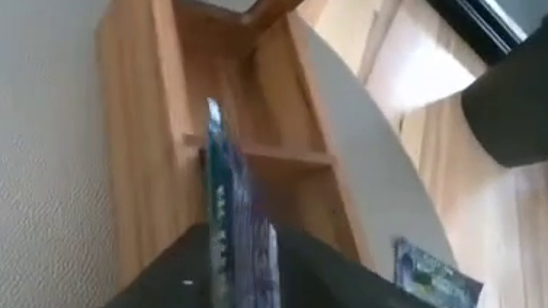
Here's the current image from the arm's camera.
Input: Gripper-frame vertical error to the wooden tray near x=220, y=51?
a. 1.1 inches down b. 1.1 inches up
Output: b. 1.1 inches up
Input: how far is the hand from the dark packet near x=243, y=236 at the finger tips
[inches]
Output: 0.1 inches
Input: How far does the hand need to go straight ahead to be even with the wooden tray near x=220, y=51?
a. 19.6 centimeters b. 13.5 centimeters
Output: b. 13.5 centimeters
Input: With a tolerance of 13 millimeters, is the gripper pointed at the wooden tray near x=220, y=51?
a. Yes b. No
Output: b. No
